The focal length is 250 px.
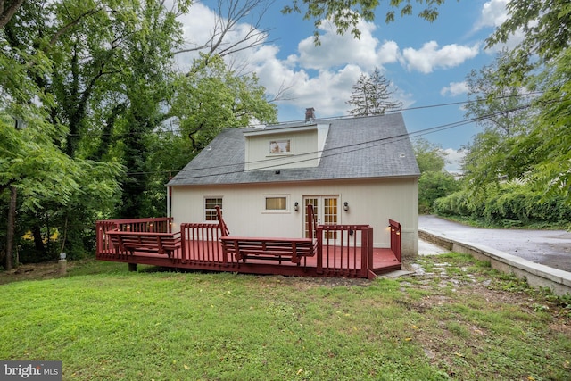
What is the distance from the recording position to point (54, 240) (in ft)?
35.3

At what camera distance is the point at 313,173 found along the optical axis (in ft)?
29.3

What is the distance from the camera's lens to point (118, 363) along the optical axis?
2.47 meters

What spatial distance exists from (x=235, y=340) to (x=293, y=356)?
725 millimetres

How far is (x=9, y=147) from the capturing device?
5977mm

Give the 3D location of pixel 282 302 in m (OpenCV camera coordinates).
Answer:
(-0.05, 1.82, 4.08)

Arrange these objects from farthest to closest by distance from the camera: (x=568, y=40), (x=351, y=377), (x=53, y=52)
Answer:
1. (x=53, y=52)
2. (x=568, y=40)
3. (x=351, y=377)

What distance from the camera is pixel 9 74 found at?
214 inches

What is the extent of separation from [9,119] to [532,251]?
580 inches

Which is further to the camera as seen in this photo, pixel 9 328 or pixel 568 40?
pixel 568 40

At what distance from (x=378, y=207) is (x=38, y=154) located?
30.5ft

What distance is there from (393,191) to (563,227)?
9525mm

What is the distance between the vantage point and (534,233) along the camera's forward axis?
420 inches

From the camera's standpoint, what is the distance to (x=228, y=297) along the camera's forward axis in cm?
430

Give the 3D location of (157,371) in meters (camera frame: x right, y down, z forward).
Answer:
(-1.20, 1.70, 2.34)

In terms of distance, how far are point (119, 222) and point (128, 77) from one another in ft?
22.2

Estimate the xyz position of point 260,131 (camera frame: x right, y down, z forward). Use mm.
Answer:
(-968, -2324, 9836)

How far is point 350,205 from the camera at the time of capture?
842 centimetres

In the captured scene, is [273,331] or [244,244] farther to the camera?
[244,244]

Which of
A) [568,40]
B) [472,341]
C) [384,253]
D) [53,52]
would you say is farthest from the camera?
[53,52]

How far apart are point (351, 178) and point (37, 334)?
761 cm

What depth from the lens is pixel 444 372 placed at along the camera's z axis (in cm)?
232

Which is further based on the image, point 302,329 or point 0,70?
point 0,70
